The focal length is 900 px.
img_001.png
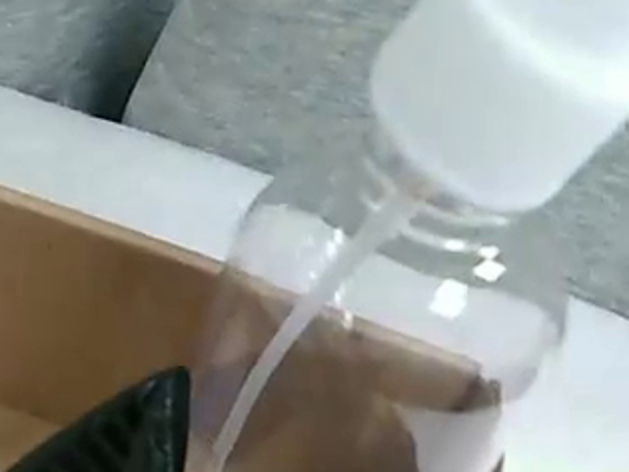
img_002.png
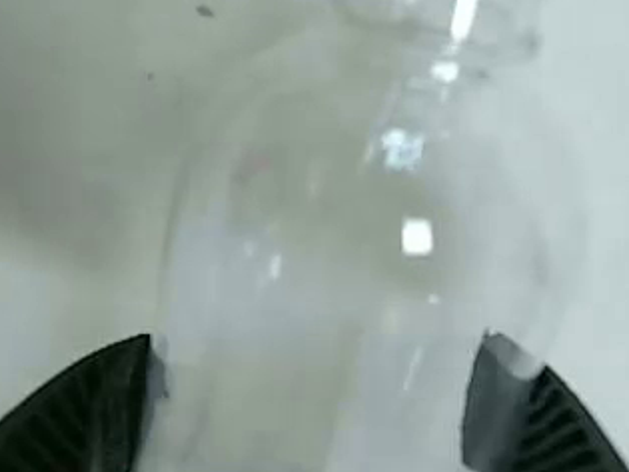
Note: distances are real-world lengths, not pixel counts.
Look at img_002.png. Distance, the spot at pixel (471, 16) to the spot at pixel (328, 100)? 0.020 metres
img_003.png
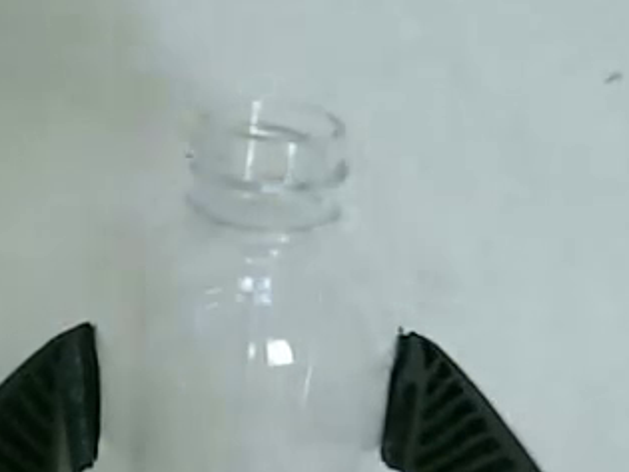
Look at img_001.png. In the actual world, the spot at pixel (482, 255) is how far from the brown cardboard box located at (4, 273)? 0.095 metres
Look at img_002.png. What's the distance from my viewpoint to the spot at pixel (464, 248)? 0.124 metres
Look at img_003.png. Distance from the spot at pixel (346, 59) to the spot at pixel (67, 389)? 0.085 metres
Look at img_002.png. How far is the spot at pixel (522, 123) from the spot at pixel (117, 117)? 0.054 metres
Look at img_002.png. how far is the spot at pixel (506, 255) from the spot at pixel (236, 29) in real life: 0.047 metres
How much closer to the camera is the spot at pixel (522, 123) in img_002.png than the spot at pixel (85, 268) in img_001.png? 0.042 metres
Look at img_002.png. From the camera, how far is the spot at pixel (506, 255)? 0.124 metres
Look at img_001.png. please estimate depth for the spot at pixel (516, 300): 0.109 metres
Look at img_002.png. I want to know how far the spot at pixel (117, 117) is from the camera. 0.124 metres
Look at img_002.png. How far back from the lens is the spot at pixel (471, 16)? 0.111 metres
